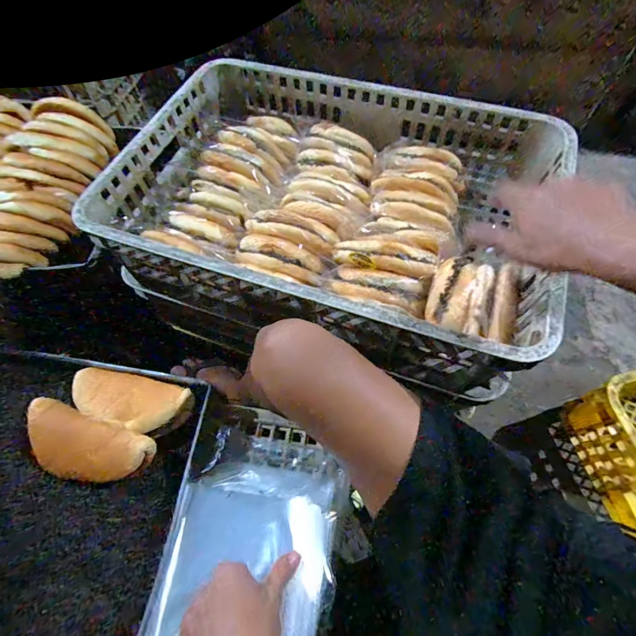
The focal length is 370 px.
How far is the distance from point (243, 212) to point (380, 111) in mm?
296

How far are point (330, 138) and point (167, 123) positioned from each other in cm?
26.8

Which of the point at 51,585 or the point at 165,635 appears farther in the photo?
the point at 51,585

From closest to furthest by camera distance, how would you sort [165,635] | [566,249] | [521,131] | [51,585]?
[566,249], [165,635], [51,585], [521,131]

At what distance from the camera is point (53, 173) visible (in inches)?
27.04

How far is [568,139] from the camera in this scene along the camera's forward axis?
0.53 m

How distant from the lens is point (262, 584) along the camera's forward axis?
34.5cm

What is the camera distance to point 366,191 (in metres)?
0.61

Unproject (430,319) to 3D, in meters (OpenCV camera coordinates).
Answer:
(0.146, 0.002, 0.479)

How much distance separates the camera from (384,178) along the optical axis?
0.61 metres

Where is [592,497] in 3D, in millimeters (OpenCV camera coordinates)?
(485, 316, 653)

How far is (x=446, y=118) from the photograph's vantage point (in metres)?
0.60

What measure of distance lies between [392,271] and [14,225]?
62.3 centimetres

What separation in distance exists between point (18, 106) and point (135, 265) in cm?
61.1

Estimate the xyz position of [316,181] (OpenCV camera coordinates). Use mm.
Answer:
(-2, -217, 586)

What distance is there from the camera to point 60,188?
69.4cm

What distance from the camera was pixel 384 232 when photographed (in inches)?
21.11

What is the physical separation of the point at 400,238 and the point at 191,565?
47.0 cm

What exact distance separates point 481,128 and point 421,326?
16.10 inches

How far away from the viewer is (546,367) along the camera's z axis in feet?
2.50

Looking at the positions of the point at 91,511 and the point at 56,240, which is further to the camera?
the point at 56,240

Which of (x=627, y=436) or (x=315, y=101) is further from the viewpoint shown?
(x=315, y=101)

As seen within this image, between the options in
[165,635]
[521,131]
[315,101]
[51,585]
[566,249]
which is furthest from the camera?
[315,101]
